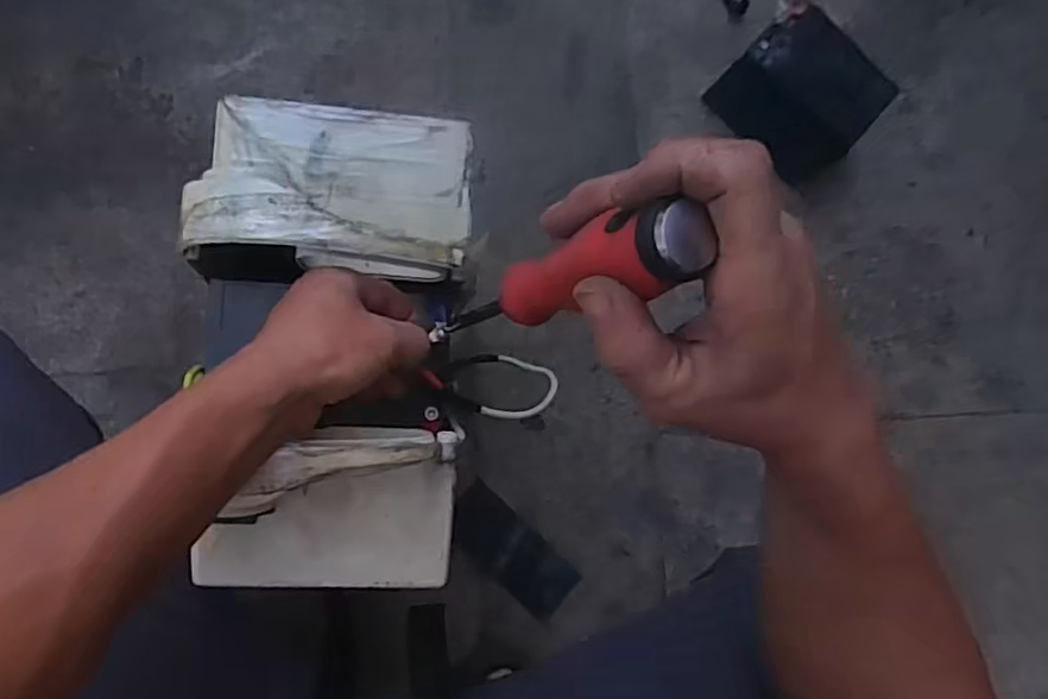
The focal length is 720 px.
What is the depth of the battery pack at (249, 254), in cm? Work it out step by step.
Edge pixels: (326, 105), (326, 588)
Actual span ~ 27.2 cm
Apparent span = 588 - 105 = 483 px
Distance = focal length * actual span / apparent span = 720 * 27.2 / 483 = 40.5 cm
